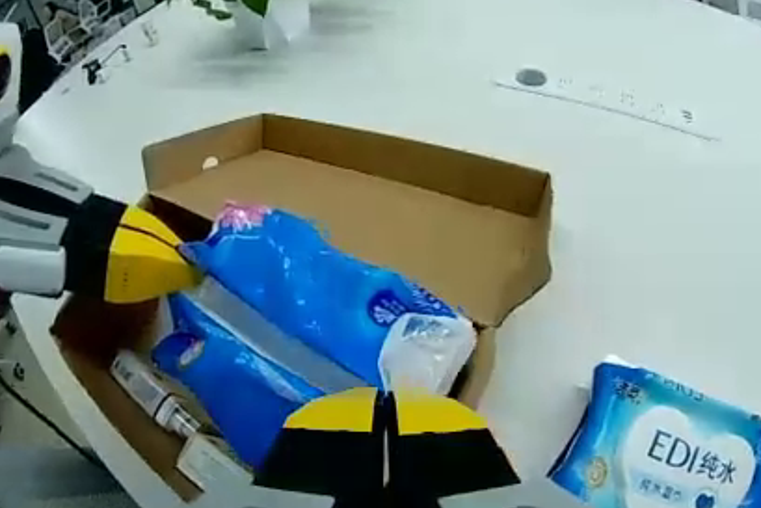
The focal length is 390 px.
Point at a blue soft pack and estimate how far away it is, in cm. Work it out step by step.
Location: (322, 296)
Opposite edges: (289, 334), (339, 251)
Span in the image = √((339 - 289)² + (334 - 251)²) = 97 px
Actual span ≈ 3.6 cm
Distance from the camera = focal length × actual span / span in the image = 390 × 3.6 / 97 = 14.5 cm
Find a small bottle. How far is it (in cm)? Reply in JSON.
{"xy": [133, 373], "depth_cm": 25.0}
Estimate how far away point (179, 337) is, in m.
0.147
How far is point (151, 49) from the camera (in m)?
0.886
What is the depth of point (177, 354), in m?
0.141
